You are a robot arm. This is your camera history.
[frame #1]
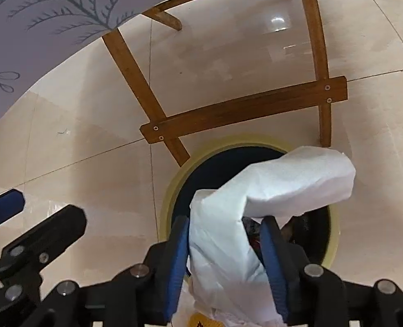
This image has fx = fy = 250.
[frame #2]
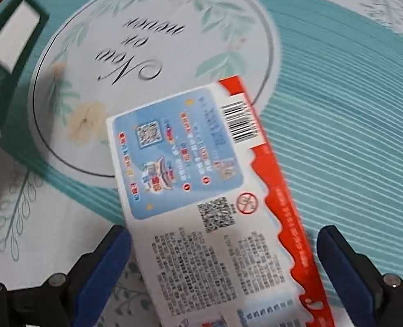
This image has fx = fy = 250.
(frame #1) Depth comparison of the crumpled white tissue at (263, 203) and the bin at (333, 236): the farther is the bin.
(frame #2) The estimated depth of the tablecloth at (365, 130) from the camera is 133 mm.
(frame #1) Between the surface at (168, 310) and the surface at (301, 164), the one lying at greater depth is the surface at (301, 164).
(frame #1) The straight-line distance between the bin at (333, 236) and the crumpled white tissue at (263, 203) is 212 mm.
